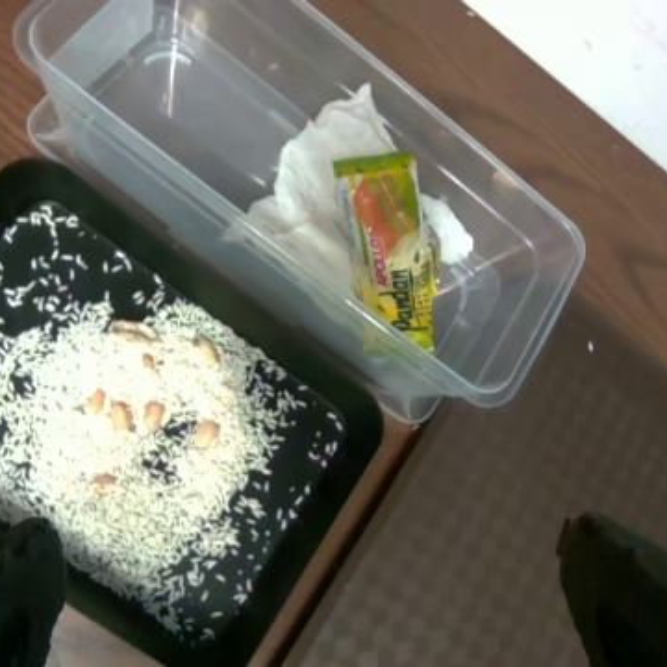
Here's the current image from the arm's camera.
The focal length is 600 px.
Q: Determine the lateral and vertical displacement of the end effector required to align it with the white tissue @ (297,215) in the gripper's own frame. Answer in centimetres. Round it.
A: 1cm to the left, then 3cm down
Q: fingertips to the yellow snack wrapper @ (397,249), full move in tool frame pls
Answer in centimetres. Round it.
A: 6cm to the right, then 5cm down, then 31cm forward
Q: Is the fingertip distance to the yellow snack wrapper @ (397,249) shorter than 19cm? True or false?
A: False
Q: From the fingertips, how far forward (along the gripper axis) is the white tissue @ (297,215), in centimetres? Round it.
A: Approximately 33cm
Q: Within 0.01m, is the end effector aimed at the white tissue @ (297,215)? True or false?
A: False
